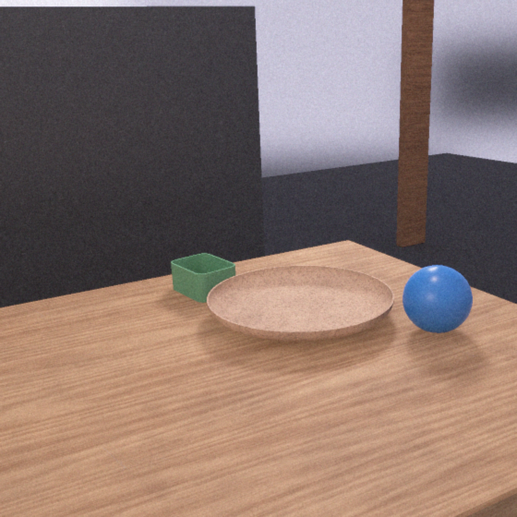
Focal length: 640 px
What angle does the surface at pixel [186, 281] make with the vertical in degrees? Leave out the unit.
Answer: 0
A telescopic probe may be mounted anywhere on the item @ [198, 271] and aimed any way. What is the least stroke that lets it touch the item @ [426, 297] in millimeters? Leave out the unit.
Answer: 208
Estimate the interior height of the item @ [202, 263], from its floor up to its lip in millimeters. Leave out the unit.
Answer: 33
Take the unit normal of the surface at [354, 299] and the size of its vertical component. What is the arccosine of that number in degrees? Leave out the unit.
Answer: 0
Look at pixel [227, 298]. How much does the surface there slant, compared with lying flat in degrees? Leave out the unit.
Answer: 28
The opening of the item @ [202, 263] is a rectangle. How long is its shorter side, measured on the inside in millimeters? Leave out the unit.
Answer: 51
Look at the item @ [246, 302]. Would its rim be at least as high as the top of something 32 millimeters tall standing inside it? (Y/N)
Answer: N
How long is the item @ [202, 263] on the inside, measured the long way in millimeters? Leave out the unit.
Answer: 70
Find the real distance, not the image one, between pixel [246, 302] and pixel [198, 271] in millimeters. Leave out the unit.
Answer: 117
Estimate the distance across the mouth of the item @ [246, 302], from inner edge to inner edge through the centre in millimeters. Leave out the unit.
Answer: 196
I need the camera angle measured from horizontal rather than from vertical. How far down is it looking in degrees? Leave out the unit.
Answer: 17
